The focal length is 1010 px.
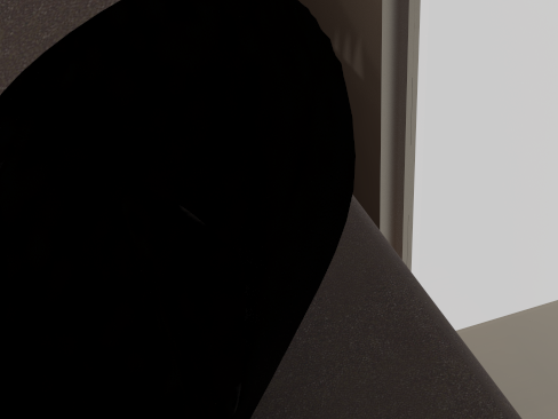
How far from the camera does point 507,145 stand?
4.37 feet

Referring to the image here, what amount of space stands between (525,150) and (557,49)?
166 mm

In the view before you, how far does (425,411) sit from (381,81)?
0.80 meters

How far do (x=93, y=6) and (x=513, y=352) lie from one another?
2.74 feet

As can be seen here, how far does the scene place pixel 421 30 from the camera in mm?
1510

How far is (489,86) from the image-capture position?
134 cm

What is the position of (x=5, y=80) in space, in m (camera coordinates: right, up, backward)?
(-0.23, 0.11, -0.91)

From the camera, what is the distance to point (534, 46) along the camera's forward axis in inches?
47.6

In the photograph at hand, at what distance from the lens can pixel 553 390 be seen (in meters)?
1.36

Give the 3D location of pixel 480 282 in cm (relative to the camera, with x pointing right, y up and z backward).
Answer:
(30, -11, -151)

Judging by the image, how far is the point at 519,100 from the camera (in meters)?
1.27

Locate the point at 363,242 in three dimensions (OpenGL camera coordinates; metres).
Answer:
(0.09, -0.04, -1.12)

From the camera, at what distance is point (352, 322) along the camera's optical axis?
1.01 m

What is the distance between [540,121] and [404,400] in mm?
476

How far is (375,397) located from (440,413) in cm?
6

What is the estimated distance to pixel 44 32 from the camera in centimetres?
91

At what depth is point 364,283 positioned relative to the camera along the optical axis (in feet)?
3.46

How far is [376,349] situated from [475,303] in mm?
614
